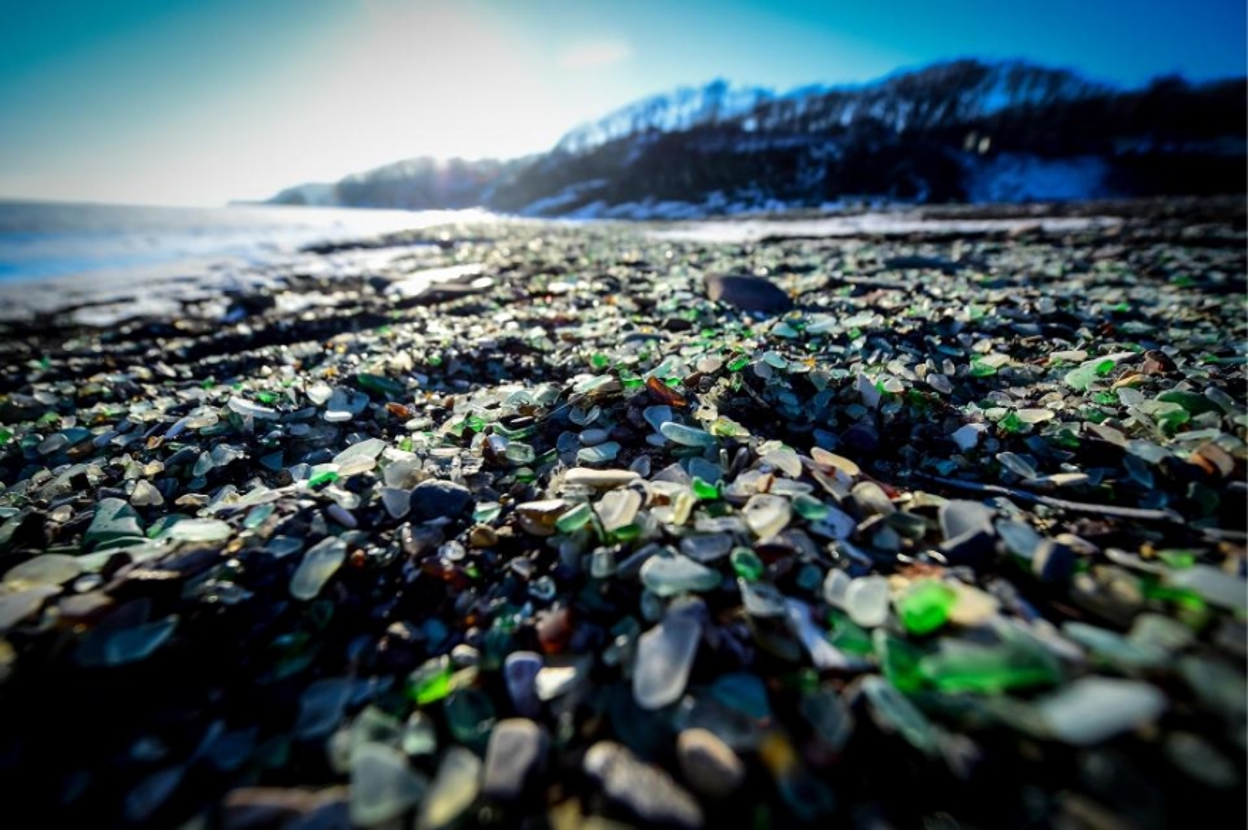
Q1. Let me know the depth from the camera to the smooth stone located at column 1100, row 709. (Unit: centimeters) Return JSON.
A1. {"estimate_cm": 13.1}

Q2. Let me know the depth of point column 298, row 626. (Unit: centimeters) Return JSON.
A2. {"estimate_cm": 15.7}

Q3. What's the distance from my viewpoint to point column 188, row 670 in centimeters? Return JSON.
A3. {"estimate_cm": 15.0}

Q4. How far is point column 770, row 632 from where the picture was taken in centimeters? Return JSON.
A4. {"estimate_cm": 14.8}

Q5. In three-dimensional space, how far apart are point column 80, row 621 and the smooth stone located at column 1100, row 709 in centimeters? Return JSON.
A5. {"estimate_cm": 23.9}

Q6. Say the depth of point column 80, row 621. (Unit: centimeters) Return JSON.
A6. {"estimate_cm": 14.9}

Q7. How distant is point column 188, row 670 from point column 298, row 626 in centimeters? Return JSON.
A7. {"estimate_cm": 2.6}

